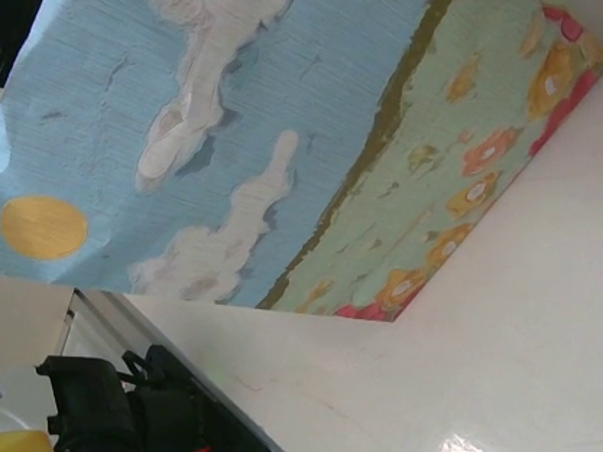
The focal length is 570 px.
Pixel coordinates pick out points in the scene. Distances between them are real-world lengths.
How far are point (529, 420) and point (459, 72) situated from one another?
194 millimetres

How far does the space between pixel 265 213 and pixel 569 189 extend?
0.18 metres

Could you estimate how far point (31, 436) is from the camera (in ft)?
0.29

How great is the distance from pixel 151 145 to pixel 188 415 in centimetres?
33.4

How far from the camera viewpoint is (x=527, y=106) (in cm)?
29.0

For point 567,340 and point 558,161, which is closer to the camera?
point 567,340

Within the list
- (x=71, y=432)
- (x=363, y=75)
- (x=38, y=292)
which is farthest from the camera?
(x=38, y=292)

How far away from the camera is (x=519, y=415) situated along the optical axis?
1.018 feet

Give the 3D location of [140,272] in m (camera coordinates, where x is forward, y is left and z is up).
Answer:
(0.244, 0.068, -0.020)

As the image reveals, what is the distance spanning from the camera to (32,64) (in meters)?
0.18

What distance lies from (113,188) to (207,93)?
0.161ft

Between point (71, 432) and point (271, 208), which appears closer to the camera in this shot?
point (271, 208)

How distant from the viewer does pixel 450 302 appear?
0.36 metres

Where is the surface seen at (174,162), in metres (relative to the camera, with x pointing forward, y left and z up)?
(0.212, 0.046, 0.023)

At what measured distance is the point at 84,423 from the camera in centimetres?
39.6

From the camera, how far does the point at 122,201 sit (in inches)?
8.43

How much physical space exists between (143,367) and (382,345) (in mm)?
281

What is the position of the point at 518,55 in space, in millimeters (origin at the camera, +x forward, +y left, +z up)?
(261, -100, 79)

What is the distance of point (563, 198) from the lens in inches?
12.51

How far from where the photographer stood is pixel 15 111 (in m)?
0.18

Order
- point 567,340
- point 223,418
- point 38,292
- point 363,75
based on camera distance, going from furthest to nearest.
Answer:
point 38,292
point 223,418
point 567,340
point 363,75

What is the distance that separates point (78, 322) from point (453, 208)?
1.822ft

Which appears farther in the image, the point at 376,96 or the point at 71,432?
the point at 71,432
